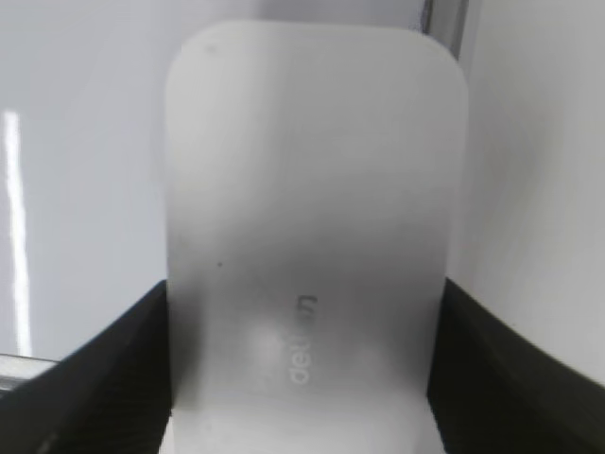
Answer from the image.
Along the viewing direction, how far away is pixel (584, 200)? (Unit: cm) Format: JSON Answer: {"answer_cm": 19.4}
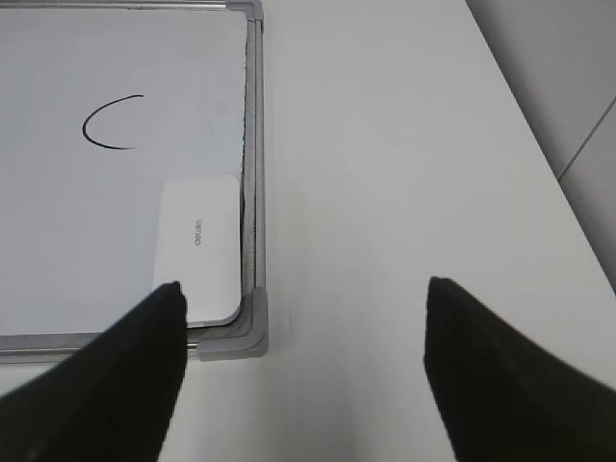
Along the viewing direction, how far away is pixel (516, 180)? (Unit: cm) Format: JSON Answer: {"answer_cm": 44.4}
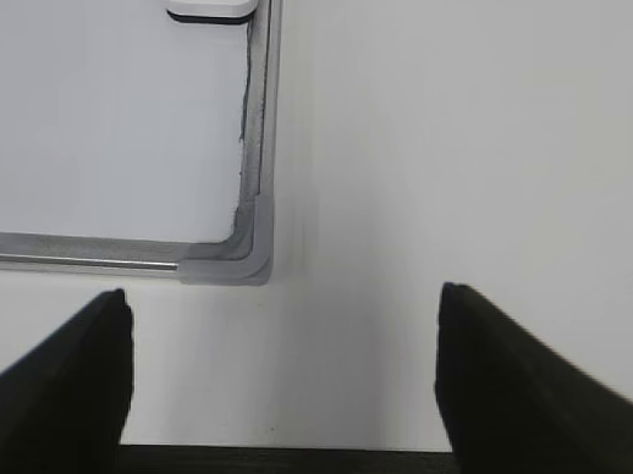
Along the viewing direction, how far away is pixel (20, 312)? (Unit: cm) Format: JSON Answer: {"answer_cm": 29.6}
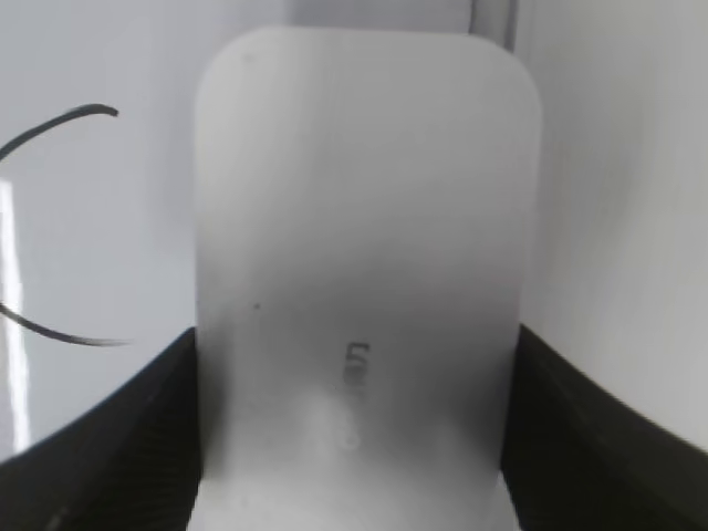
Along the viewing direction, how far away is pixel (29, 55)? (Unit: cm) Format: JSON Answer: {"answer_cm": 17.6}
